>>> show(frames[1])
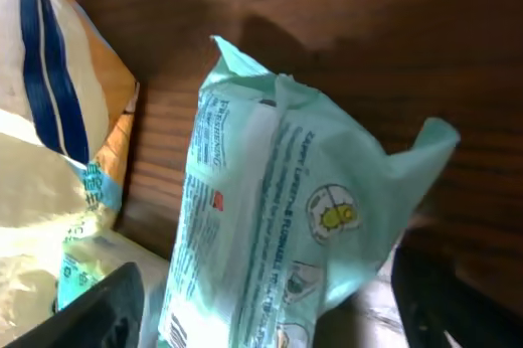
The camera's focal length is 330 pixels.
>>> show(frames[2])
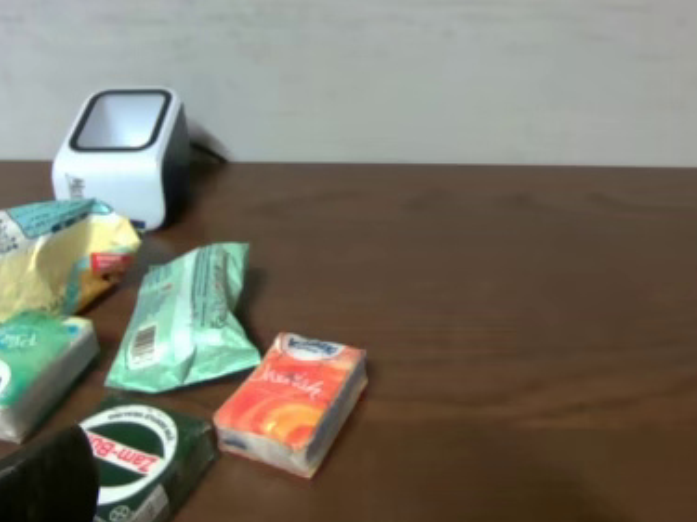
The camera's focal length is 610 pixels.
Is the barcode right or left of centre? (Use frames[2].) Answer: left
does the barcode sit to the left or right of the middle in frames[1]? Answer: left
